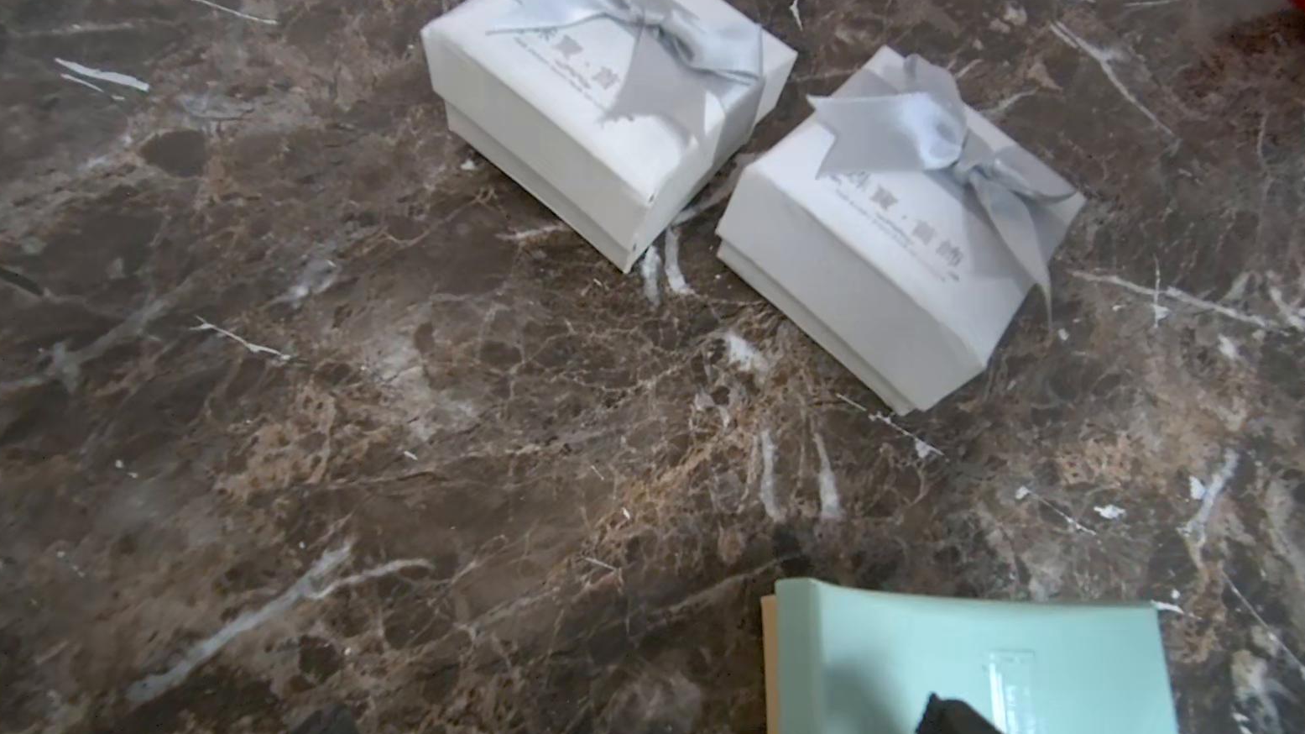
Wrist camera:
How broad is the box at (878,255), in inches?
2.8
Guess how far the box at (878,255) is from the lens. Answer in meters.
0.139
